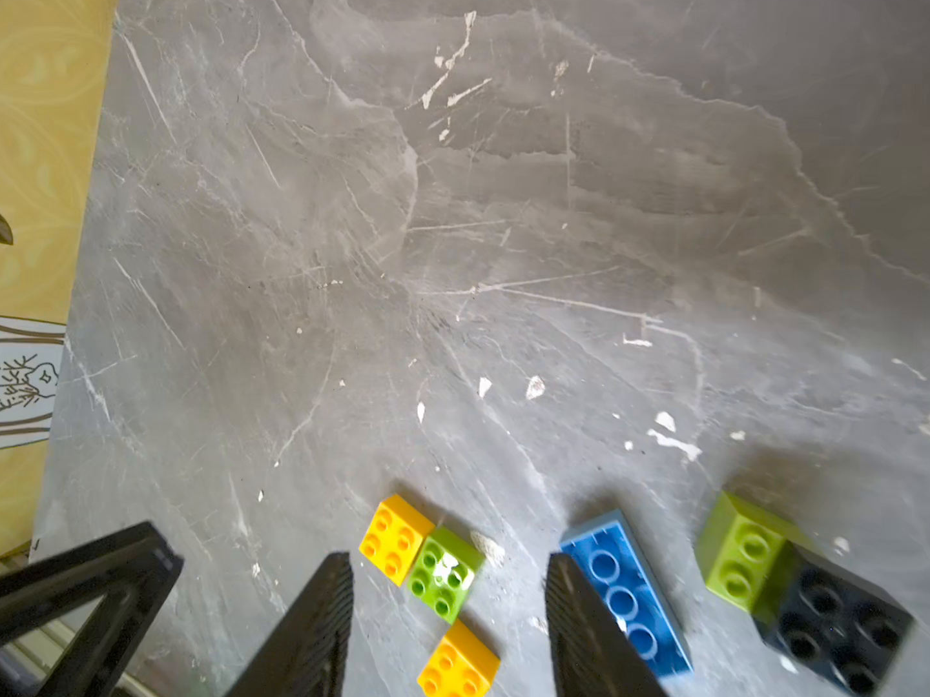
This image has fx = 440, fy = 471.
Horizontally speaking, is the green brick at pixel column 449, row 561 between the blue lego brick at pixel column 600, row 543 and the left edge of the image?
1. yes
2. no

1

If the camera image were flipped horizontally, on which side of the blue lego brick at pixel column 600, row 543 would the green brick at pixel column 449, row 561 appear, right or left?
1. right
2. left

1

